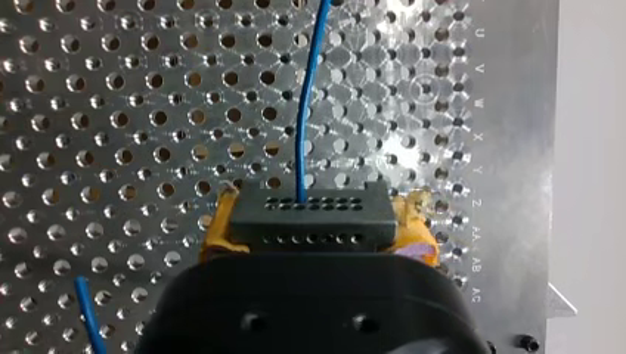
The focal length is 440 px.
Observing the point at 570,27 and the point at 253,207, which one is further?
the point at 570,27

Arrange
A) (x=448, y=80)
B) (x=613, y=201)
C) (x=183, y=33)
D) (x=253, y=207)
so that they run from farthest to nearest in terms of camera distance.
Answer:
(x=613, y=201)
(x=448, y=80)
(x=183, y=33)
(x=253, y=207)

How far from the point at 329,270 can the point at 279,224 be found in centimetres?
3.1

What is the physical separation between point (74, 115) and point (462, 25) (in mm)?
221

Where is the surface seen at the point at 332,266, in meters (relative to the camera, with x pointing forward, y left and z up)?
(0.085, -0.004, -0.016)

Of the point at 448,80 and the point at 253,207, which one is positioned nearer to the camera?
the point at 253,207

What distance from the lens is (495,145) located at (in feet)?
0.88

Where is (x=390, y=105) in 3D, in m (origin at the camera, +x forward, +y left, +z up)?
(0.257, -0.046, 0.045)

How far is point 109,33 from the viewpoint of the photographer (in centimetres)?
23.2

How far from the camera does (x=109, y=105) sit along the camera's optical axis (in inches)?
9.35

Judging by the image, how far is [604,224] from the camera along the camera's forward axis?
0.31m

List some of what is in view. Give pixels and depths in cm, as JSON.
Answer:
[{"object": "connector", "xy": [309, 217], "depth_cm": 11.3}]

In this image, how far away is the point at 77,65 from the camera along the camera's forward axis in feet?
0.76

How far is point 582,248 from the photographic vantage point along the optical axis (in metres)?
0.31

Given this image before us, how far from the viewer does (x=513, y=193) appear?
0.902ft

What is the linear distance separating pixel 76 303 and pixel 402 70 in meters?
0.23

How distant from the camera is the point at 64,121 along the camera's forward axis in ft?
0.77

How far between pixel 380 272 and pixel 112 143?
0.20 m
